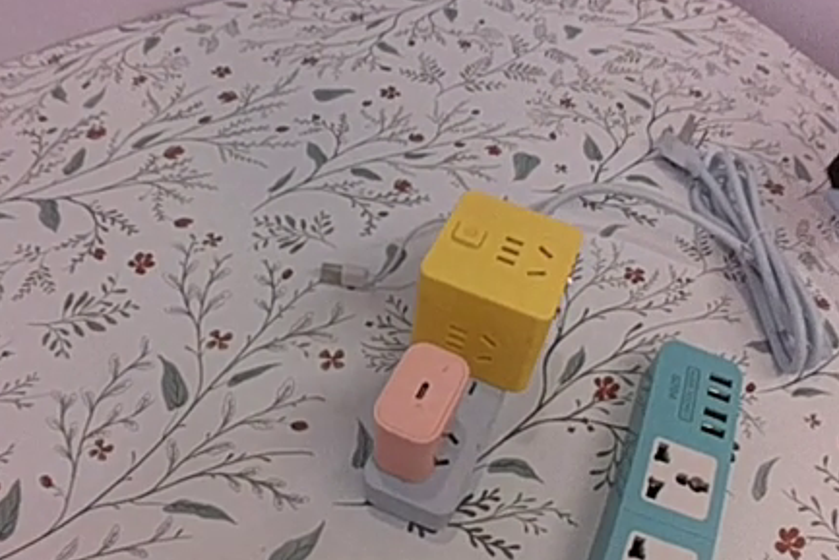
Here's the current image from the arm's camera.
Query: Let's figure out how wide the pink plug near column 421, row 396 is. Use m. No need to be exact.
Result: Approximately 0.03 m.
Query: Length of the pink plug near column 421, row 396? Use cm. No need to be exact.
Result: I make the pink plug near column 421, row 396 about 6 cm.
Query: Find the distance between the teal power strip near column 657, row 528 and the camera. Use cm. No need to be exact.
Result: It's about 26 cm away.
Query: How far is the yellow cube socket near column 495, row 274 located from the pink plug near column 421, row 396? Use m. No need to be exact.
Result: Somewhere around 0.06 m.
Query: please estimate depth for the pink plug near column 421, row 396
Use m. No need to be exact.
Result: Estimated at 0.25 m.
